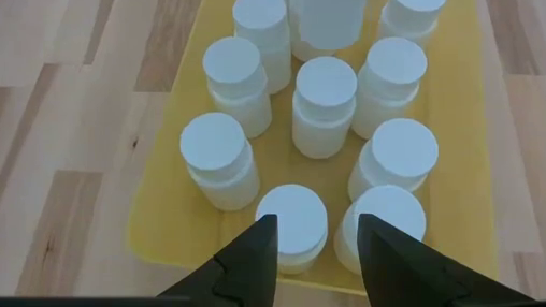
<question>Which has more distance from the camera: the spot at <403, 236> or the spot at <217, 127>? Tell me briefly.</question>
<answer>It would be the spot at <217, 127>.</answer>
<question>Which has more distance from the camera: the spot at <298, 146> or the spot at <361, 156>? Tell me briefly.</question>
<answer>It would be the spot at <298, 146>.</answer>
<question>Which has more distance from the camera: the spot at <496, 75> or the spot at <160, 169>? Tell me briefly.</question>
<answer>It would be the spot at <496, 75>.</answer>
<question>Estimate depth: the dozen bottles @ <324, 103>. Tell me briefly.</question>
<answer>Depth: 8 inches.</answer>
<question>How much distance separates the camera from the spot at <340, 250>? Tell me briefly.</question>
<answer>Roughly 8 inches from the viewpoint.</answer>
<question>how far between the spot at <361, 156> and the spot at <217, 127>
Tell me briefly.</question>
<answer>Just about 3 inches.</answer>
